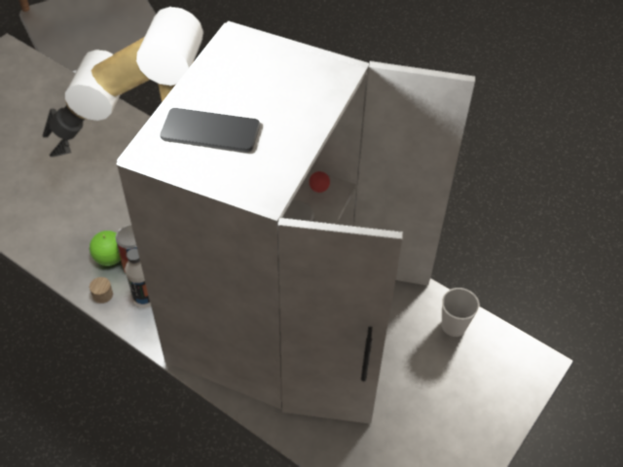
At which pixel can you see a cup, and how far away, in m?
(458, 307), 1.893 m

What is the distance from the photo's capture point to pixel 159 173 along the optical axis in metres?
1.32

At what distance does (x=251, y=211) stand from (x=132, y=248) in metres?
0.67

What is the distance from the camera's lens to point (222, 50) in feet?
4.95

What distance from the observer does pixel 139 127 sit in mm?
2263

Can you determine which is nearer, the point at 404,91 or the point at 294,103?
the point at 294,103

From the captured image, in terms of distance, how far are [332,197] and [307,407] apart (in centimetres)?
43.1

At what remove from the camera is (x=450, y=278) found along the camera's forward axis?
9.557ft

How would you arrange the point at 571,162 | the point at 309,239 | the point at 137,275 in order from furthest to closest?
the point at 571,162
the point at 137,275
the point at 309,239

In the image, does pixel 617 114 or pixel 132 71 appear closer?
pixel 132 71

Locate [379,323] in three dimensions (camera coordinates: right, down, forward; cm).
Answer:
(11.5, 15.3, 144.3)

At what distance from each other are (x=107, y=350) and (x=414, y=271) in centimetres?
121.9

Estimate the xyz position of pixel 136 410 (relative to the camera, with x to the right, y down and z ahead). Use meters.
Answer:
(-0.534, 0.540, 2.591)

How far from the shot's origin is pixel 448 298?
186.2 centimetres

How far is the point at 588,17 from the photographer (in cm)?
380.3

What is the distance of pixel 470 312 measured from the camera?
1.87 metres

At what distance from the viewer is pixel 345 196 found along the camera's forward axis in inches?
67.22

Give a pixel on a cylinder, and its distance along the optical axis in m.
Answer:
(101, 290), 1.895 m

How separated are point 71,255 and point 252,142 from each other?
32.36 inches
